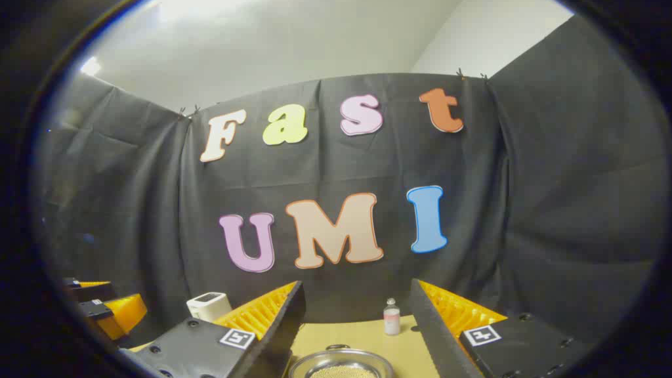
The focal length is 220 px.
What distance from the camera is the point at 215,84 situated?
1.015 meters

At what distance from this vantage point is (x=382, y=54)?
4.566 ft

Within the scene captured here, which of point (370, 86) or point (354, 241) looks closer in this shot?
point (354, 241)

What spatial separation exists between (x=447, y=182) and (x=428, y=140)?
0.242 meters

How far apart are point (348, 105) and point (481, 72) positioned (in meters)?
0.997

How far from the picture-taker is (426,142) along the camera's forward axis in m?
0.896

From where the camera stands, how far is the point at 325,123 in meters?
0.933

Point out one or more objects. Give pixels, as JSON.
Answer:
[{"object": "pot", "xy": [341, 375]}]

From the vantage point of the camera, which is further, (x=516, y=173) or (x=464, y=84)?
(x=464, y=84)

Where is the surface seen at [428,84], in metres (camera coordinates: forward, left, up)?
(0.958, -0.490, 0.661)

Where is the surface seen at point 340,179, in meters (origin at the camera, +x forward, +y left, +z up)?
(0.886, -0.017, 0.045)

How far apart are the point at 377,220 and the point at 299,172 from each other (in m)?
0.400

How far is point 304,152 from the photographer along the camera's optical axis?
906mm

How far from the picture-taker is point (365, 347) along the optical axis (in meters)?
0.559

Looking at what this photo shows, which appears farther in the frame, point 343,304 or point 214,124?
point 214,124

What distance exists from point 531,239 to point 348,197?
0.891 metres

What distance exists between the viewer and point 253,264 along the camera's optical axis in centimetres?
83.3

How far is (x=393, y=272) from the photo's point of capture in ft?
2.664
